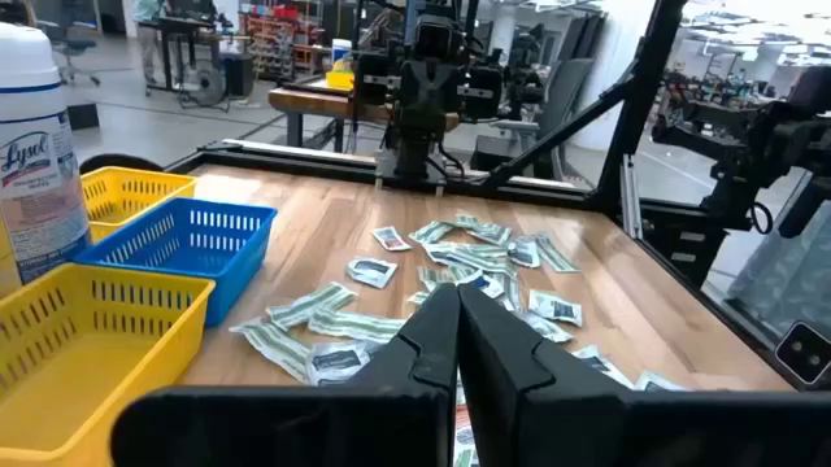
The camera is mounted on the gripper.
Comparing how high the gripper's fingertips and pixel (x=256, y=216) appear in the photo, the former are lower.
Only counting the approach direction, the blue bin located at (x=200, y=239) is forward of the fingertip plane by 0.33 metres.
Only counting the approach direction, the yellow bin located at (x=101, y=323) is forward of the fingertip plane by 0.18 metres.
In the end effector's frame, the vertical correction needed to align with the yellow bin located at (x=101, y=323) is 0.12 metres down.
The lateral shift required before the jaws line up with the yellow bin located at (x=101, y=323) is 0.25 metres to the left.
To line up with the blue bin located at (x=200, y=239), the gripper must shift left.
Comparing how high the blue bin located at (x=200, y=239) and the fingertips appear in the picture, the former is higher.
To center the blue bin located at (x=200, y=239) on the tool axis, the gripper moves 0.25 metres to the left and 0.10 metres down.
